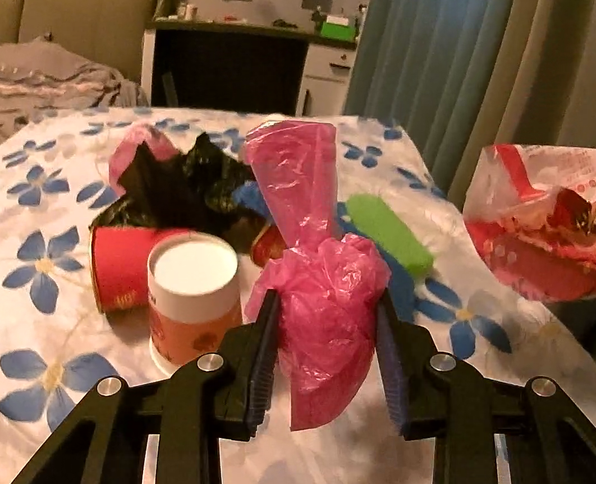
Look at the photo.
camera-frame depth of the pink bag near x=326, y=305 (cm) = 10.8
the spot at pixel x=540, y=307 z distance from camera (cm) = 30.3
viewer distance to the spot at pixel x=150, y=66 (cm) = 121.6
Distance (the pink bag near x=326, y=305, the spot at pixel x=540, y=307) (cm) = 32.5
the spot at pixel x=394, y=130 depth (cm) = 66.5
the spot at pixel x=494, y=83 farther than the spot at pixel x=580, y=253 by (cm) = 38.8
